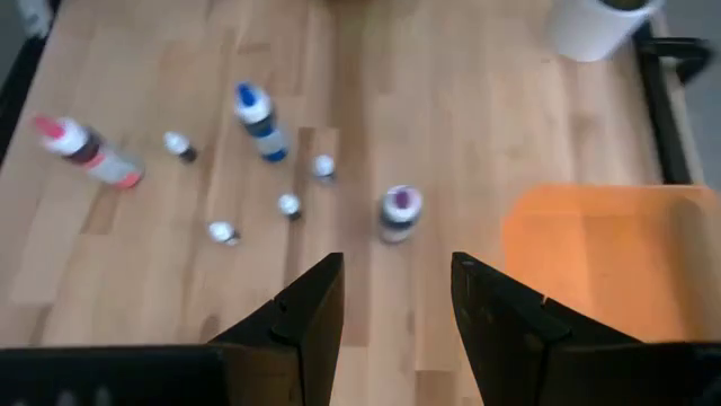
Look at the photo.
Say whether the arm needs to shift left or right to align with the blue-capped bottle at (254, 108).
left

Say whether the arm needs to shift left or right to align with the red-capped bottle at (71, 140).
left

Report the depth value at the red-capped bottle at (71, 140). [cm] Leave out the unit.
30.0

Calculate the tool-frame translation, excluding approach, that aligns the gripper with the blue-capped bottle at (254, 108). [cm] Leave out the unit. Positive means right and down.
-10.8, -2.2

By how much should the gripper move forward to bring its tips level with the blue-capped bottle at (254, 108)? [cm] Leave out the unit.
22.4

